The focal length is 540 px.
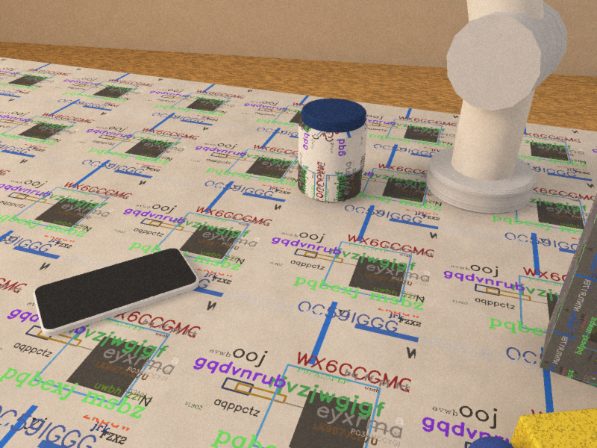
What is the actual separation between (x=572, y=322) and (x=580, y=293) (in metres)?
0.030

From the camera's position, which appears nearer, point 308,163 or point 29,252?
point 29,252

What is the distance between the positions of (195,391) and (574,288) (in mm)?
315

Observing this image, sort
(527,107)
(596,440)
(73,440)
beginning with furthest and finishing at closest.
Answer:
(527,107) → (73,440) → (596,440)

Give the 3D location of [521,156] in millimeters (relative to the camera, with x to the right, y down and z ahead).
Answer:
(344, -104, 828)

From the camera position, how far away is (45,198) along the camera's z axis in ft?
2.301

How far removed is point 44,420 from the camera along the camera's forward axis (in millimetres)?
420

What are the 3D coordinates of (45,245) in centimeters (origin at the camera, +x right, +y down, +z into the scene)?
(-29.0, 2.4, 61.4)

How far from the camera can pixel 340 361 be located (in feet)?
1.559

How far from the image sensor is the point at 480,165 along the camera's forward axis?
0.678 meters

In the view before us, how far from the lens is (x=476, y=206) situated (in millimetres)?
678

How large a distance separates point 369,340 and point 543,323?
0.173m

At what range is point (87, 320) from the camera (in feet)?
1.653

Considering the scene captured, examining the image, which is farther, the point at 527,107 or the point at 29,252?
the point at 527,107

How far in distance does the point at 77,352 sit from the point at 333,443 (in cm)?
24.2

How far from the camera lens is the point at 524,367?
47.2cm

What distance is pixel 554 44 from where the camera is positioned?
60.5 cm
